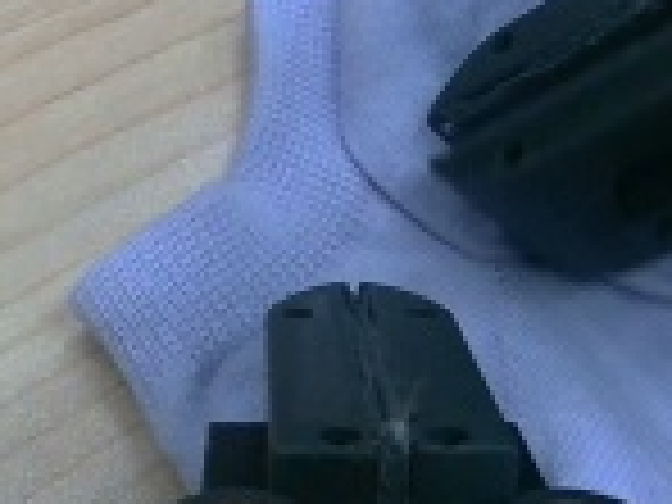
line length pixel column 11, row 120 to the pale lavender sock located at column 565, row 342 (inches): 3.0
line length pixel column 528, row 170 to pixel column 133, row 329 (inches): 1.6
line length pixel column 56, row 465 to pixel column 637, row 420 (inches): 2.4
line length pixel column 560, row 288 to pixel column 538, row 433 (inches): 0.7
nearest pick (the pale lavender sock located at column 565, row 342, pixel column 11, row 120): pale lavender sock located at column 565, row 342
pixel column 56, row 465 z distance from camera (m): 0.105
